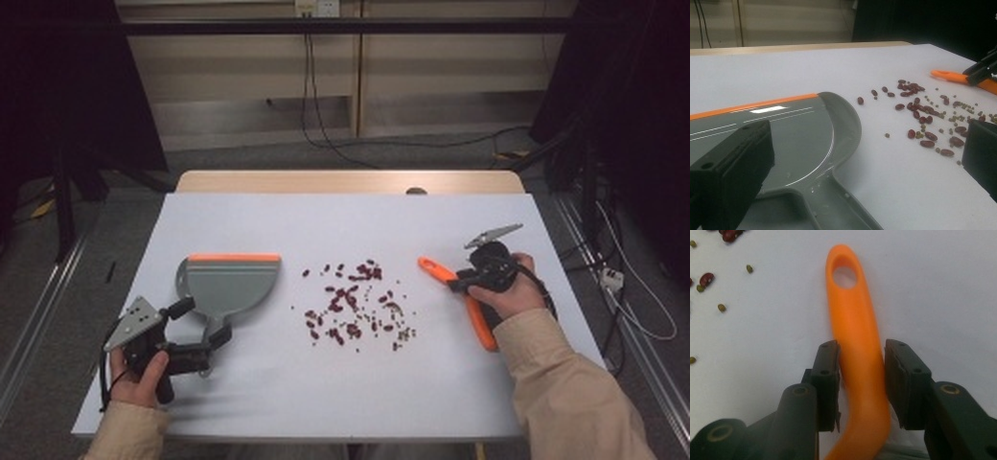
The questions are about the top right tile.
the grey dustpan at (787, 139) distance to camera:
208 mm
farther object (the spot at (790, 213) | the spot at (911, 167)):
the spot at (911, 167)
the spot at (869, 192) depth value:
172 mm
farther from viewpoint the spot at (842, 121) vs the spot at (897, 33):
the spot at (897, 33)
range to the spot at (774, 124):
223 mm
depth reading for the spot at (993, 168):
74 mm
